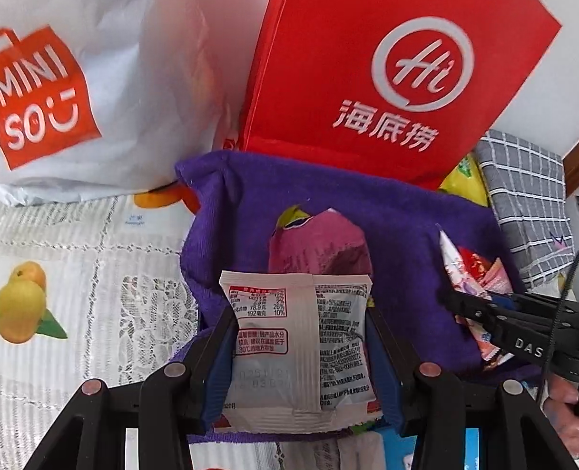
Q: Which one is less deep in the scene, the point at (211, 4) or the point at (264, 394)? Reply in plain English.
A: It looks like the point at (264, 394) is nearer.
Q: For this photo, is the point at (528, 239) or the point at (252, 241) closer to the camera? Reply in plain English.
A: It's the point at (252, 241).
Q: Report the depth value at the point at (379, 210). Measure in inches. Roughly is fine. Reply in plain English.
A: Looks like 11 in.
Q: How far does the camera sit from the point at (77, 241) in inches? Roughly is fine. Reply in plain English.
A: I'd say 7 in.
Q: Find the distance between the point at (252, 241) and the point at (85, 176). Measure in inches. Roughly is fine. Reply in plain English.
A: Around 6 in.
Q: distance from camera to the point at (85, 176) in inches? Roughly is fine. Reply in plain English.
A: The depth is 7 in.
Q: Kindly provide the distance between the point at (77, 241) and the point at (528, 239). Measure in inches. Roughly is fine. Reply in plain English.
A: Just about 20 in.
